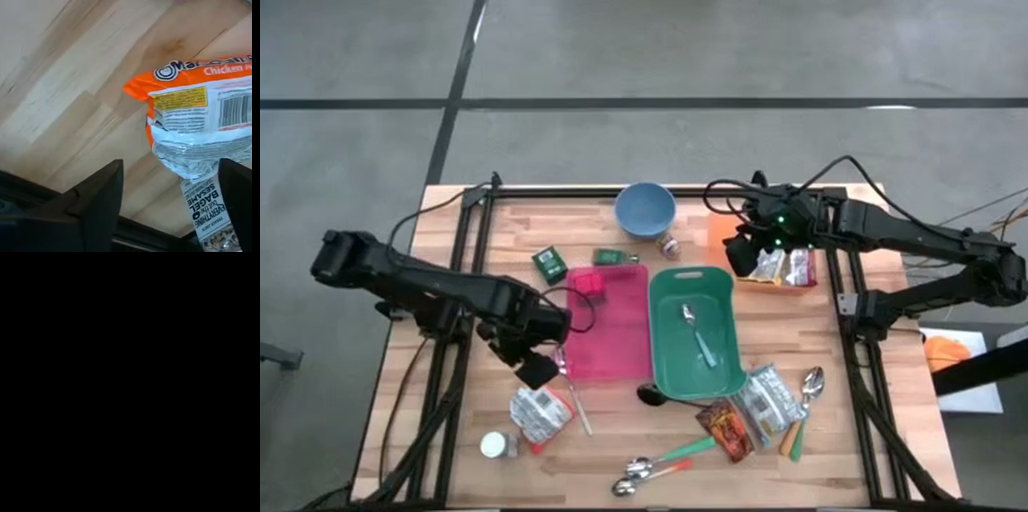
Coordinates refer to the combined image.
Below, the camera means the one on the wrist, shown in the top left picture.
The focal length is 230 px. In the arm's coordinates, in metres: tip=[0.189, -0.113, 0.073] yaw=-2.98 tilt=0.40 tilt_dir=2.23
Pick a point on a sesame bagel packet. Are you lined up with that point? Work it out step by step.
Sesame bagel packet: at (206, 213)
Going straight down, the gripper lands at: (150, 103)
Gap right in the picture ≈ 0.045 m
Gap up in the picture ≈ -0.108 m
Picture right, in the arm's axes = (cos(yaw), sin(yaw)) = (cos(-2.98), sin(-2.98)) = (-0.987, -0.161)
Picture up, in the arm's axes = (-sin(yaw), cos(yaw)) = (0.161, -0.987)
Move = gap right × picture right + gap up × picture up = 0.045 × (-0.987, -0.161) + (-0.108) × (0.161, -0.987) = (-0.062, 0.099) m
New position = tip + move = (0.189, -0.113) + (-0.062, 0.099) = (0.127, -0.014) m
Distance to move = √((-0.062)² + 0.099²) = 0.117 m
Lined up (within 0.02 m)? 0.117 ≥ 0.02, so no
